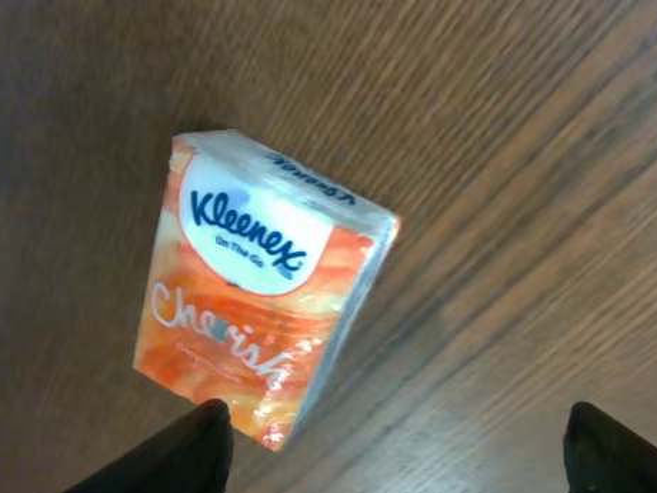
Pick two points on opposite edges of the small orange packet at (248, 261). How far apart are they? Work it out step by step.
Actual span ≈ 7.4 cm
Opposite edges: (185, 396), (296, 162)
Span in pixels = √((296 − 185)² + (396 − 162)²) = 259 px
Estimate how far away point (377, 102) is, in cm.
11.7
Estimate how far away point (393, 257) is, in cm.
13.4
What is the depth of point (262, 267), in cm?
10.8
